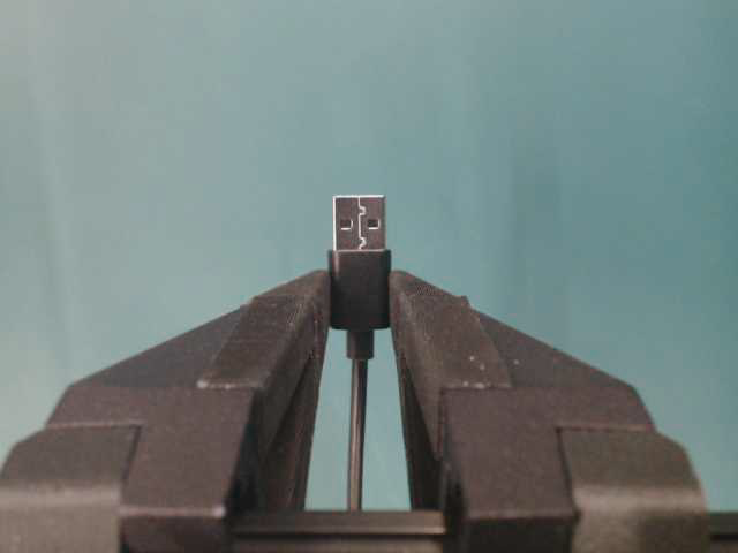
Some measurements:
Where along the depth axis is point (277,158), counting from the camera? 9.2 in
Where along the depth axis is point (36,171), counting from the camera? 9.2 in
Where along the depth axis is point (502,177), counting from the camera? 9.2 in
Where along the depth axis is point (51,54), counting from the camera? 9.1 in
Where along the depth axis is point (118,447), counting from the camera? 2.9 in
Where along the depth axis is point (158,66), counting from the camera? 9.1 in
